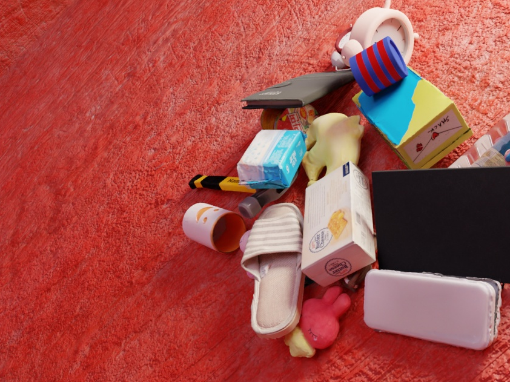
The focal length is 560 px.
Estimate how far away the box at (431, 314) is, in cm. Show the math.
Endpoints: (364, 302), (500, 316)
Physical size ≈ 19.4 cm
Size in the image = √((500 - 364)² + (316 - 302)²) = 137 px
Distance = focal length · physical size / size in the image = 560 · 19.4 / 137 = 79.3 cm
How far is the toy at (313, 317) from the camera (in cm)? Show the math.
Endpoints: (338, 285), (299, 357)
Physical size ≈ 12.9 cm
Size in the image = √((338 - 299)² + (357 - 285)²) = 82 px
Distance = focal length · physical size / size in the image = 560 · 12.9 / 82 = 88.1 cm
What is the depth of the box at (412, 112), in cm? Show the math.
Endpoints: (361, 91), (427, 168)
Physical size ≈ 17.5 cm
Size in the image = √((427 - 361)² + (168 - 91)²) = 101 px
Distance = focal length · physical size / size in the image = 560 · 17.5 / 101 = 97.0 cm
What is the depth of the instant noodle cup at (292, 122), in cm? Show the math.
Endpoints: (262, 109), (315, 119)
Physical size ≈ 10.9 cm
Size in the image = √((315 - 262)² + (119 - 109)²) = 54 px
Distance = focal length · physical size / size in the image = 560 · 10.9 / 54 = 113.0 cm
